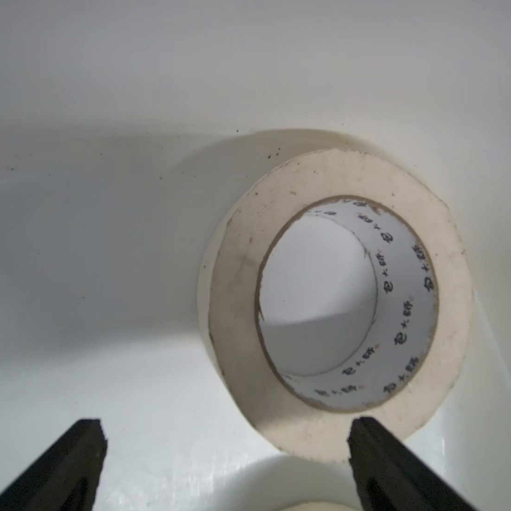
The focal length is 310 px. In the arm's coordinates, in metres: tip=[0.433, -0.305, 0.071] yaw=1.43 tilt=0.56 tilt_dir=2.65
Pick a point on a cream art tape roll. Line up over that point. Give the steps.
Cream art tape roll: pixel (337, 341)
Where the gripper would land: (203, 383)
Gap right in the picture ≈ 0.069 m
Gap up in the picture ≈ 0.016 m
Picture right, in the arm's axes = (cos(yaw), sin(yaw)) = (cos(1.43), sin(1.43)) = (0.140, 0.990)
Picture up, in the arm's axes = (-sin(yaw), cos(yaw)) = (-0.990, 0.140)
Move = gap right * picture right + gap up * picture up = 0.069 * (0.140, 0.990) + 0.016 * (-0.990, 0.140) = (-0.006, 0.071) m
Goal = tip + move = (0.433, -0.305) + (-0.006, 0.071) = (0.427, -0.234) m
Distance to move = sqrt((-0.006)^2 + 0.071^2) = 0.071 m
Lined up to begin with (within 0.02 m)? 0.071 >= 0.02, so no
